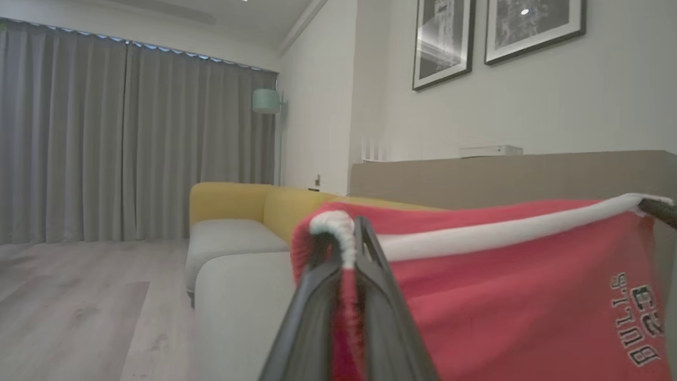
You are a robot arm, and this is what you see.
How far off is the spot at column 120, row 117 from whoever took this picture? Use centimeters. 303.5
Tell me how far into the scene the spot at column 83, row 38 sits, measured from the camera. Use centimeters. 286.3
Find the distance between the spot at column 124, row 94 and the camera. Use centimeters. 304.1
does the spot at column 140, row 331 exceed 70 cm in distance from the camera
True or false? true
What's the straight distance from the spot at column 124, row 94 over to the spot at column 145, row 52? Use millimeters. 508
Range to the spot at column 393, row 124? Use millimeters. 2022
